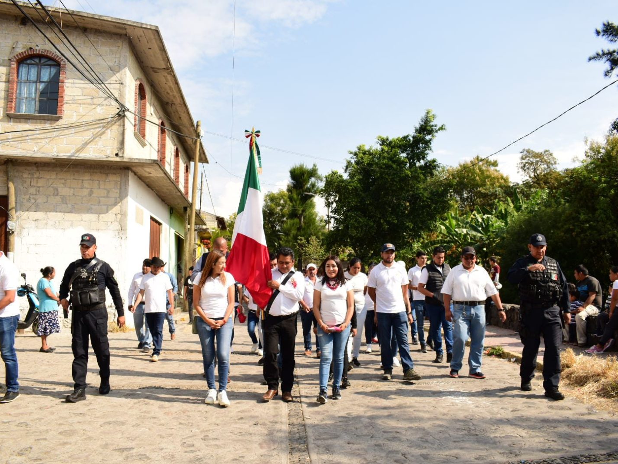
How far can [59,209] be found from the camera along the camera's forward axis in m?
14.4

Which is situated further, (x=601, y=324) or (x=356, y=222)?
(x=356, y=222)

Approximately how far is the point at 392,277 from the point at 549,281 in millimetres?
2168

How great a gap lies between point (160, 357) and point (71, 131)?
7608 millimetres

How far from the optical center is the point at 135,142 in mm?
15741

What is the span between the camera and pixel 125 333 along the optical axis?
46.6 feet

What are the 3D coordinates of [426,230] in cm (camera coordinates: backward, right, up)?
(-2756, 613, 9)

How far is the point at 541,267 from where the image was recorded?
22.3 feet

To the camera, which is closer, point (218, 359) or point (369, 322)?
point (218, 359)

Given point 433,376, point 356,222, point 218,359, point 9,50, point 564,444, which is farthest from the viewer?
point 356,222

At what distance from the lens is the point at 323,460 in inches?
177

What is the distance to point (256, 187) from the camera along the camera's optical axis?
8.07m

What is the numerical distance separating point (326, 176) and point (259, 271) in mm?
21796

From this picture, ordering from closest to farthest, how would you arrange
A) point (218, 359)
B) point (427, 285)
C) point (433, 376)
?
point (218, 359)
point (433, 376)
point (427, 285)

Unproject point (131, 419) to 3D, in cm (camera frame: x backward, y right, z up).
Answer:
(-571, -193, -203)

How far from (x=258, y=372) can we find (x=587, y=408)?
15.7 feet

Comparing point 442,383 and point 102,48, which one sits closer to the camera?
point 442,383

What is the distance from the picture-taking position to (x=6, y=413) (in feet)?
19.3

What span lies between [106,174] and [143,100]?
370 cm

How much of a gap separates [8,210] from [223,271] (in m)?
10.3

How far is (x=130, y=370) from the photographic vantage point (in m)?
8.73

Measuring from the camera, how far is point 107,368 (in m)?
6.94

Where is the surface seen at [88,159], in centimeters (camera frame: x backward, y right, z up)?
(-1416, -592, 194)
